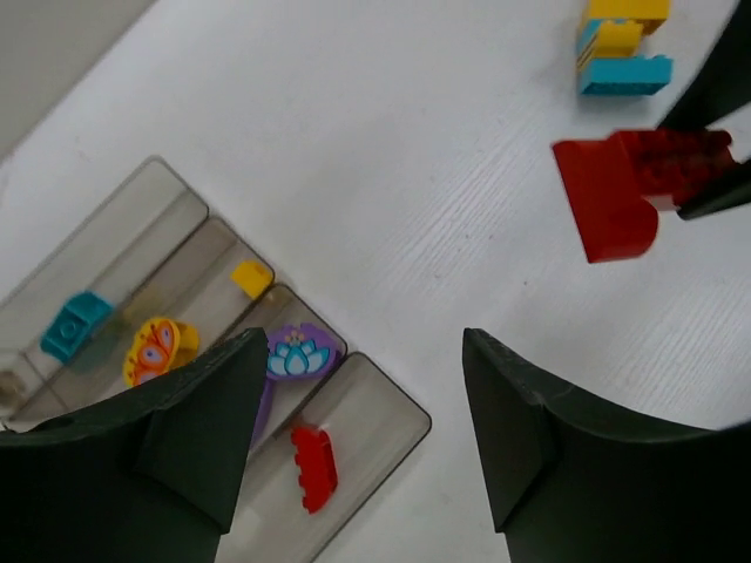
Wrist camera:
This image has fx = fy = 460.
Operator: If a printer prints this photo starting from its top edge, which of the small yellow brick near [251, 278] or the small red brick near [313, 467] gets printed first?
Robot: The small yellow brick.
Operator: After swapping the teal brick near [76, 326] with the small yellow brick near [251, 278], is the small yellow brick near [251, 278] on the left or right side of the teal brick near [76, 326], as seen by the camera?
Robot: Left.
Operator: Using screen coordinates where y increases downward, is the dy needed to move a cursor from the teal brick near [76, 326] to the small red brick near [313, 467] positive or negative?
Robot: Positive.
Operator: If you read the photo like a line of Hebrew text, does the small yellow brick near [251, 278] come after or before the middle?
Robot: After.
